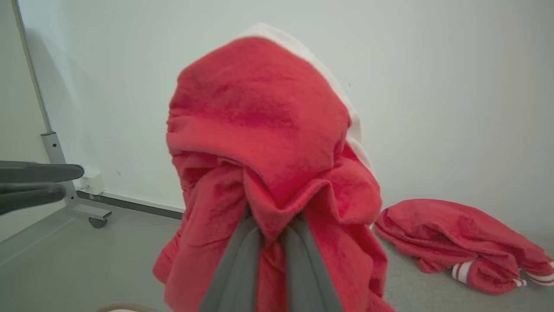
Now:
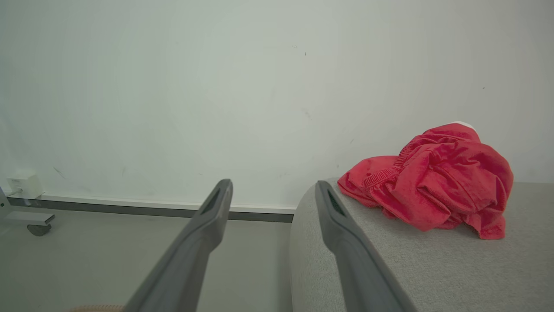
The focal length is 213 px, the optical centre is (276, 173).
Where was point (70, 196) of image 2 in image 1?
[126, 195]
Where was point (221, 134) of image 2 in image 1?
hidden
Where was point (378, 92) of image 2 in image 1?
[426, 124]
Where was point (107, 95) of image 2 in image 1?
[166, 112]
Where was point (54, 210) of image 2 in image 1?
[111, 206]
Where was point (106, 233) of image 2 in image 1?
[151, 233]
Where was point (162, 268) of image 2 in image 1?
on the gripper
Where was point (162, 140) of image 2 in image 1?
hidden
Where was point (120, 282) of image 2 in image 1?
[157, 282]
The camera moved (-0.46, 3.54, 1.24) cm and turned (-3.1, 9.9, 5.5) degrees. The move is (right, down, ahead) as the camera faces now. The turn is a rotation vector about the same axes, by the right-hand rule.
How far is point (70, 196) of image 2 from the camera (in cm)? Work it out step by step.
Same point in image 1: (126, 195)
Lens distortion: too large to triangulate
Depth by eye ≈ 80.4 cm
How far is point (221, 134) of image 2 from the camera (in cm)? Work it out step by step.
Same point in image 1: hidden, so can't triangulate
Depth by eye ≈ 69.2 cm
